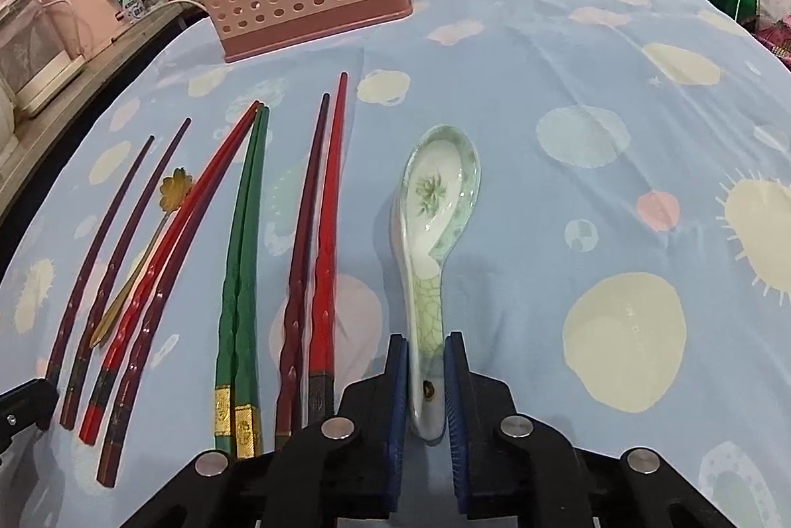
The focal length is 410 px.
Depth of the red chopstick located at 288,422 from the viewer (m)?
0.119 metres.

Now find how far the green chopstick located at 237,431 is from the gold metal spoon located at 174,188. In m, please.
0.159 metres.

